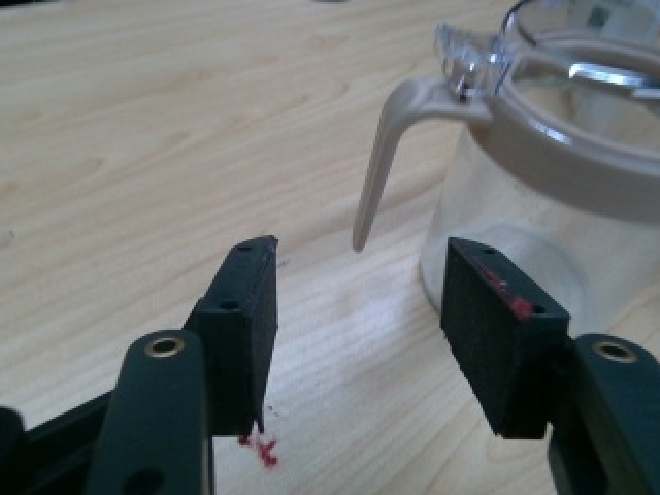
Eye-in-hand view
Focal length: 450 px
**Question:** How much distance separates the camera from the point at (67, 112)?
**Answer:** 26.6 centimetres.

**Question:** What distance is the point at (225, 87) from the camera at?
**Answer:** 29.7 centimetres.

**Question:** Which of the point at (419, 423) and the point at (520, 372) is at the front, depth-wise?
**Answer:** The point at (520, 372).

**Question:** How far away does the point at (502, 182) sit from the point where this was shot?
**Answer:** 13.3 centimetres.

**Question:** Please tell me the depth of the point at (79, 227) as seen from the camera.
**Answer:** 20.4 centimetres.

**Question:** In this picture, how far from the camera is the point at (634, 91)?
**Answer:** 14.3 centimetres.

**Question:** Taking depth into account, what's the distance between the point at (419, 423) and the point at (67, 112)?
**Answer:** 26.3 centimetres.

